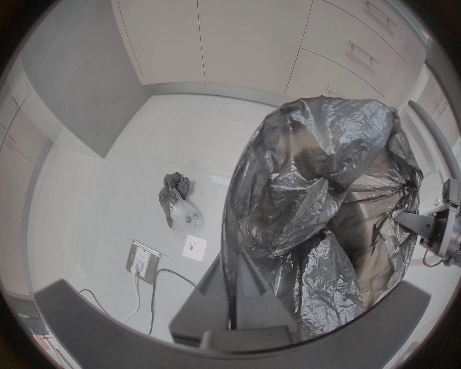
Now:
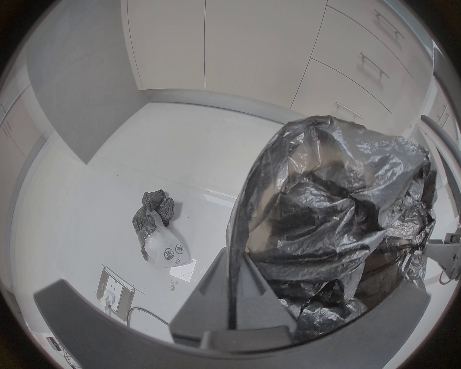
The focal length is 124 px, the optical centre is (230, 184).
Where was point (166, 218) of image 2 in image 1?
[183, 193]
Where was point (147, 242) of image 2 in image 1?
[172, 211]
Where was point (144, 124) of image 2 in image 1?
[152, 117]
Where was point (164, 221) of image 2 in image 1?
[182, 195]
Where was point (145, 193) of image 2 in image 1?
[167, 175]
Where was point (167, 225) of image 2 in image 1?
[184, 199]
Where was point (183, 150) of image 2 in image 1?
[191, 138]
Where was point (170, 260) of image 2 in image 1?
[190, 223]
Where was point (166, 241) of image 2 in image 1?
[186, 209]
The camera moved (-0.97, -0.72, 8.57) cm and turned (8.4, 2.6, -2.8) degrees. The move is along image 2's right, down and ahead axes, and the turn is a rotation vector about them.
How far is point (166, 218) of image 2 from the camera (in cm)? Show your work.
In image 1: (183, 193)
Lens distortion: too large to triangulate
Depth ≈ 27.3 cm
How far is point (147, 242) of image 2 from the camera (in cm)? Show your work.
In image 1: (172, 211)
Lens distortion: too large to triangulate
Depth ≈ 19.8 cm
